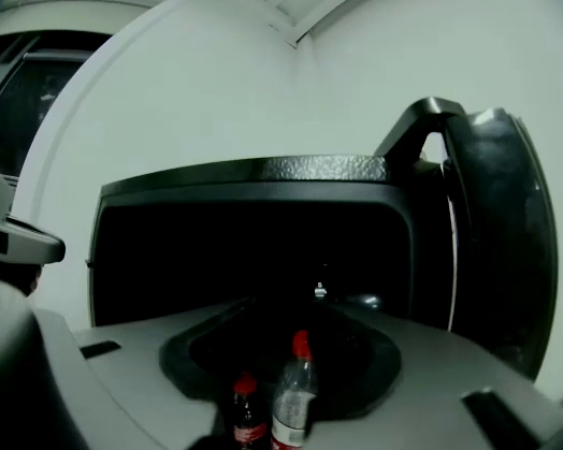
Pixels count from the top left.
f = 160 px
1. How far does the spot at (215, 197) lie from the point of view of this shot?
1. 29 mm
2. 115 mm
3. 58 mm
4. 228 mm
2.
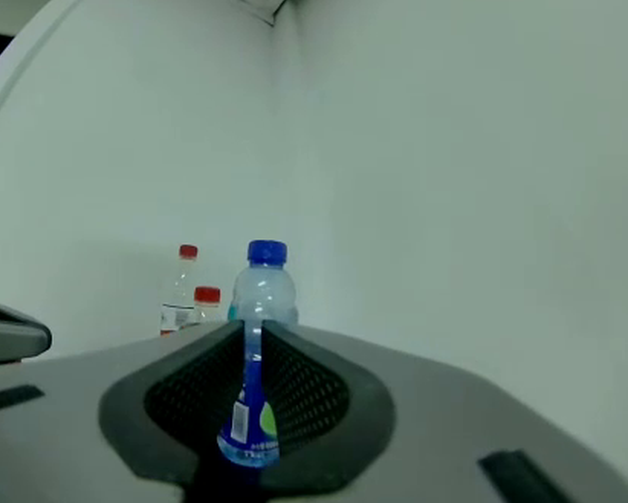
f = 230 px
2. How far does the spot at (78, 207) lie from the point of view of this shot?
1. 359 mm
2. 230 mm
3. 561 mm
1.
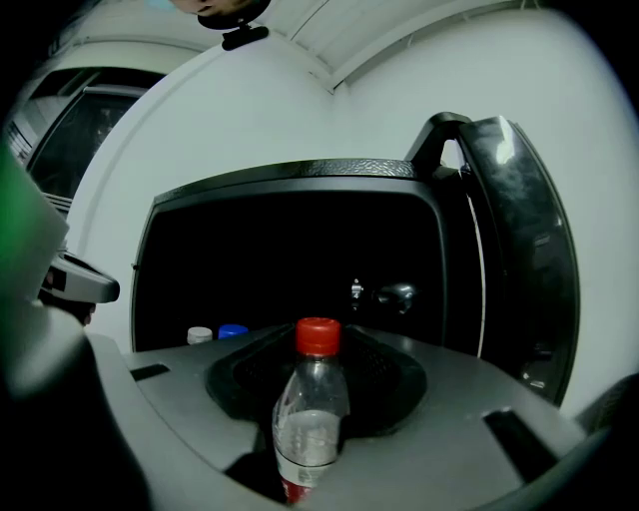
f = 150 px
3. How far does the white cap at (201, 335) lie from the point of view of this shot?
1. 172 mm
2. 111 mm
1.
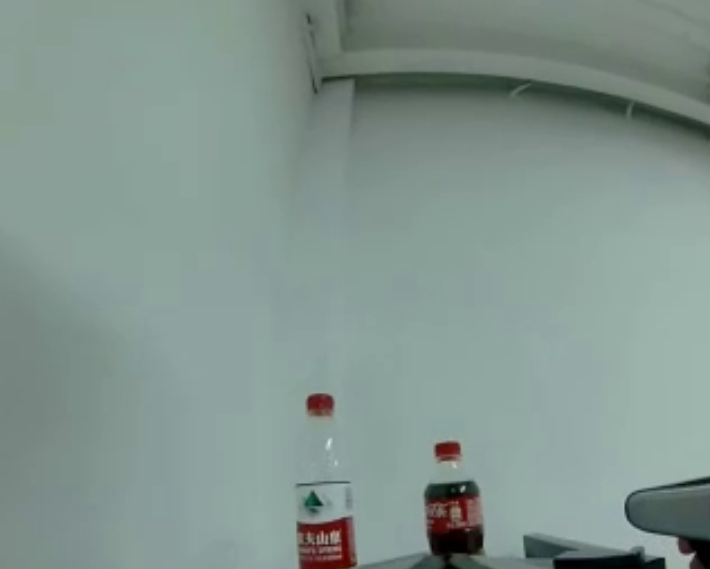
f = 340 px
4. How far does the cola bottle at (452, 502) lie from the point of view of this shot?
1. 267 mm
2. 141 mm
1.
